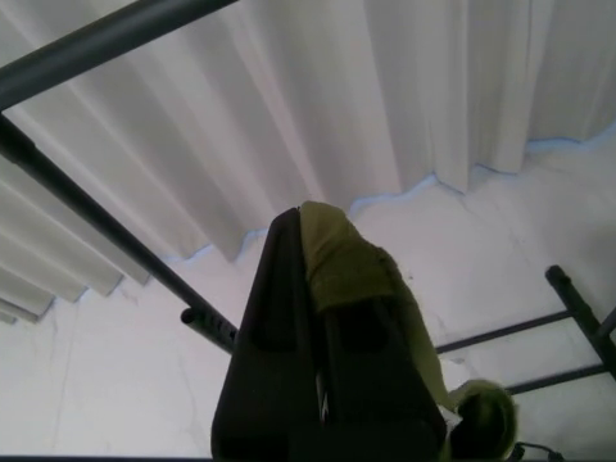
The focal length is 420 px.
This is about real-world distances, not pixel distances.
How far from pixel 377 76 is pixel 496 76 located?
0.317 metres

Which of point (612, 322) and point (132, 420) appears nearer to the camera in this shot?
point (612, 322)

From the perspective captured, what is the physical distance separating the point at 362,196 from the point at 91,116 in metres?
0.917

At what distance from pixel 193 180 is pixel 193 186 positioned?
22mm

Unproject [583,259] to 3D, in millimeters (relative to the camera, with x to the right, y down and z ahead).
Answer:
(756, 80, 1220)

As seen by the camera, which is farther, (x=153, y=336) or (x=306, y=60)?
(x=153, y=336)

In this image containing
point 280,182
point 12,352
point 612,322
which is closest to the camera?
point 612,322

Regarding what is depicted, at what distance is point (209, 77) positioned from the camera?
39.32 inches

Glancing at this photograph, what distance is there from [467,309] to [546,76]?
698mm

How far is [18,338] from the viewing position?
1.617m

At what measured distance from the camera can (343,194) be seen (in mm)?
1432

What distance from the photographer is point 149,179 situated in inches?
47.61

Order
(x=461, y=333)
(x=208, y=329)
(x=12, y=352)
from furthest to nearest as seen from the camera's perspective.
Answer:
(x=12, y=352)
(x=461, y=333)
(x=208, y=329)

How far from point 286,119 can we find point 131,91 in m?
0.402

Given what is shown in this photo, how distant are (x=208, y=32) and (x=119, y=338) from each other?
1131mm

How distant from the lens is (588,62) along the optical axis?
1165 millimetres

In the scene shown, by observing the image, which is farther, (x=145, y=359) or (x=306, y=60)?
(x=145, y=359)

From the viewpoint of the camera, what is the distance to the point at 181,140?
3.791 ft

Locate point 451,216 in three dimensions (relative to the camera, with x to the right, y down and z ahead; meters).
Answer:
(0.461, -0.047, 1.401)

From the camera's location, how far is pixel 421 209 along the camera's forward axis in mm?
1442

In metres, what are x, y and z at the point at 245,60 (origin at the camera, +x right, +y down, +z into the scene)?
(-0.151, -0.410, 0.990)

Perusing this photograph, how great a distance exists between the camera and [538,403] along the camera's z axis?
3.484ft

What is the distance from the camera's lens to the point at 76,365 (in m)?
1.474
